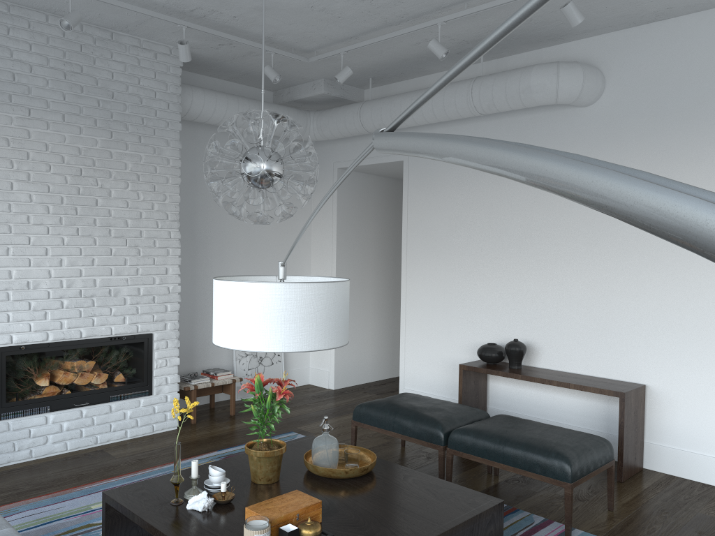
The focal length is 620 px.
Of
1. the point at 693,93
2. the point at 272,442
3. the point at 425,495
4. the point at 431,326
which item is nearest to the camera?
the point at 425,495

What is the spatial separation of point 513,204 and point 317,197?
2.51m

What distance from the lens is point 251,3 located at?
13.8ft

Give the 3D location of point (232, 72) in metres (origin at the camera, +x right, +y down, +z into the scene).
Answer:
(-1.19, -1.86, 5.91)

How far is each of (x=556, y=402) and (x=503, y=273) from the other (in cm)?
114

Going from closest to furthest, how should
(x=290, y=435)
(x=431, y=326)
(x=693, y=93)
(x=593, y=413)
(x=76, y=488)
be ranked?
1. (x=76, y=488)
2. (x=693, y=93)
3. (x=593, y=413)
4. (x=290, y=435)
5. (x=431, y=326)

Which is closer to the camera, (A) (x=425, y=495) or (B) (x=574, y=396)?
(A) (x=425, y=495)

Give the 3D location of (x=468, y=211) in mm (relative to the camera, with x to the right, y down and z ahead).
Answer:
(1001, -505, 5568)

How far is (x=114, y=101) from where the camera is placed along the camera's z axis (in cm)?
481

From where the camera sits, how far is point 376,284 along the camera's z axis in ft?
23.9

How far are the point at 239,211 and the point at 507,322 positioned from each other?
3.13 m

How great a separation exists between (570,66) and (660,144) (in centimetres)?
86

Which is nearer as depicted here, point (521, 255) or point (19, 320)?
point (19, 320)

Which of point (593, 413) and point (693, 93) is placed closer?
point (693, 93)

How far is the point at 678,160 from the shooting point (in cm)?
434

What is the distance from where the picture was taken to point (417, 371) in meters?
6.00

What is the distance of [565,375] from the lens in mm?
4737

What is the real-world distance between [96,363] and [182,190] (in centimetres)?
188

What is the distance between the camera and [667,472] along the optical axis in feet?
14.4

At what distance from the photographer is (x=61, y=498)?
12.4ft

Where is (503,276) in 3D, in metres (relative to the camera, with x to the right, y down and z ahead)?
(1.25, 0.08, 5.33)

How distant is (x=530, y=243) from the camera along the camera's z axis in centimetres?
515

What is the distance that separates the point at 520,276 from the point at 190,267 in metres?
3.08
